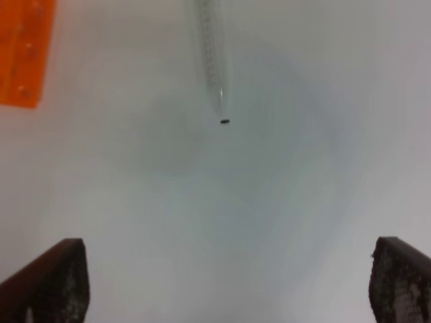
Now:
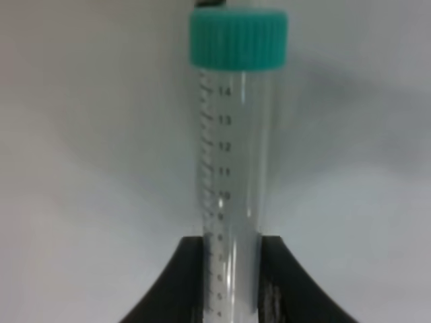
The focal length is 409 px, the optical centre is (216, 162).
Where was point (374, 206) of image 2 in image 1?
[271, 43]
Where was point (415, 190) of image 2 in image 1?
[285, 33]
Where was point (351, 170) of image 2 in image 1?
[258, 28]
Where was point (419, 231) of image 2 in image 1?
[292, 52]
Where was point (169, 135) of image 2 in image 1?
[188, 23]
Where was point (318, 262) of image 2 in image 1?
[255, 73]
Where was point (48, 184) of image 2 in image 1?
[142, 51]
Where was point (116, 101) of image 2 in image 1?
[168, 12]
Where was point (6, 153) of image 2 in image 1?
[126, 39]
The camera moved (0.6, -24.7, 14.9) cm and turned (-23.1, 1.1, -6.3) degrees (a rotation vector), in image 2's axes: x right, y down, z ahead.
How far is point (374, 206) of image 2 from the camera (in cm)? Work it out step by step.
In image 1: (271, 43)
Lens distortion: small
Without the rotation = (271, 43) rotated by (23.1, -1.1, 6.3) degrees = (301, -163)
Shift in y = -163 - 206 = -369 px
Pixels from centre = -163 - 162 = -325 px
Depth = (focal length · move down - pixels from centre · move ahead) / shift = (409 · (-24.7) - (-325) · 14.9) / (-369) = (-10102.3 - (-4842.5)) / (-369) = -5259.8 / (-369) = 14.3 cm
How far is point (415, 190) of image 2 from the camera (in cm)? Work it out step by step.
In image 1: (285, 33)
Lens distortion: small
Without the rotation = (285, 33) rotated by (23.1, -1.1, 6.3) degrees = (321, -176)
Shift in y = -176 - 190 = -366 px
Pixels from centre = -176 - 162 = -338 px
Depth = (focal length · move down - pixels from centre · move ahead) / shift = (409 · (-24.7) - (-338) · 14.9) / (-366) = (-10102.3 - (-5036.2)) / (-366) = -5066.1 / (-366) = 13.8 cm
